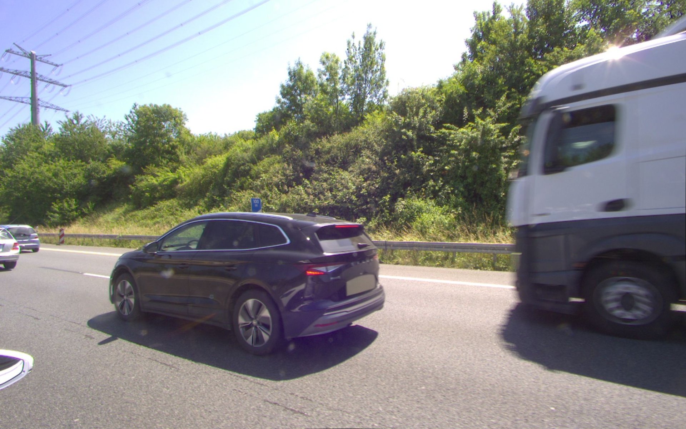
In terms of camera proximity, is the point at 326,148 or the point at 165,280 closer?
the point at 165,280

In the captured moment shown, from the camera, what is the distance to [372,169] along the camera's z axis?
1842 cm

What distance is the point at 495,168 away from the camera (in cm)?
1543

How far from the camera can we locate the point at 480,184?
1585cm

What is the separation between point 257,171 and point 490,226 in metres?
16.7

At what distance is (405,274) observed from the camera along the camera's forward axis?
34.0 ft

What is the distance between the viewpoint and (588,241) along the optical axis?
4.64 meters

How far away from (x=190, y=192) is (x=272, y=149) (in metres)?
8.23

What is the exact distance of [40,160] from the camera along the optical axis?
4131cm

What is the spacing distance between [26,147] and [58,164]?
703 inches

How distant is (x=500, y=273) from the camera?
10.5 metres

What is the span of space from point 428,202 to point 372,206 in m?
2.68

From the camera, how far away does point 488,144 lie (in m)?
16.2

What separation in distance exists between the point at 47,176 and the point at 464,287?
47843 millimetres

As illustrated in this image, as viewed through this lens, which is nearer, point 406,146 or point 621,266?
point 621,266

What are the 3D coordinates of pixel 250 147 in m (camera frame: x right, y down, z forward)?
(-7.66, -5.79, 28.96)

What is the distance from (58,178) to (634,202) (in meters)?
47.5

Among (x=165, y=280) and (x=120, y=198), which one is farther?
(x=120, y=198)

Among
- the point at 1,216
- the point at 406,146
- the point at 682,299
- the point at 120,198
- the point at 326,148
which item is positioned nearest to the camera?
the point at 682,299

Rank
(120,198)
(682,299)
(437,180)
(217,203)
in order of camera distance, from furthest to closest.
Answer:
(120,198) → (217,203) → (437,180) → (682,299)

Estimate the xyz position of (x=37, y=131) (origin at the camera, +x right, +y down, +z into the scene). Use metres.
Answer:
(-47.90, -13.53, 54.88)

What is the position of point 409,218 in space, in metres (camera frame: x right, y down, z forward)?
(2.92, -0.09, 15.52)

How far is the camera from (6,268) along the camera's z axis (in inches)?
463
